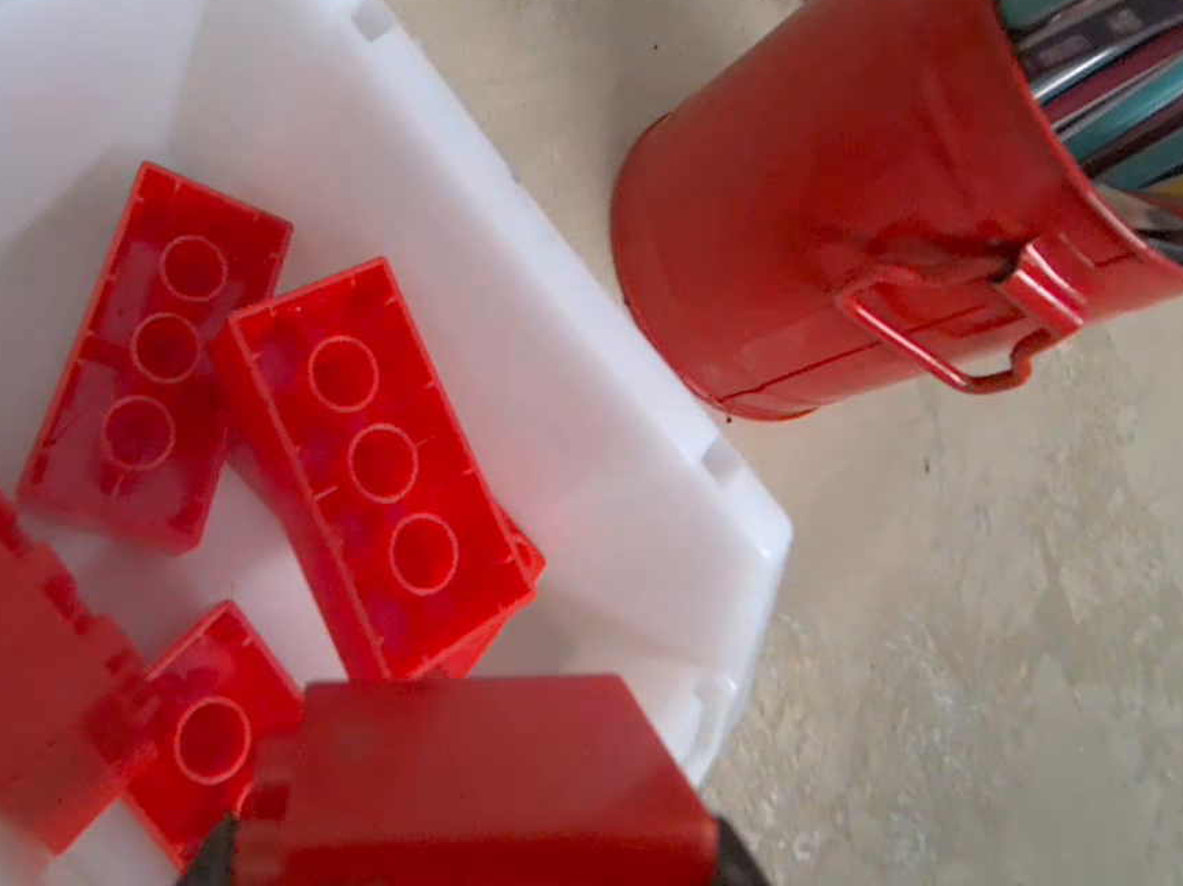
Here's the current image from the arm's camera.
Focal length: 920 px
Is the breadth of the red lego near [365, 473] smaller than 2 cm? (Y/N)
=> N.
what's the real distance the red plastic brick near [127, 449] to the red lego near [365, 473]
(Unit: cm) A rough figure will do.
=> 4
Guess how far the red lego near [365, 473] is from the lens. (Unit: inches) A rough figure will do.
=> 6
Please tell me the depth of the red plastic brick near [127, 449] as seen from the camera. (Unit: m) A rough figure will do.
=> 0.17
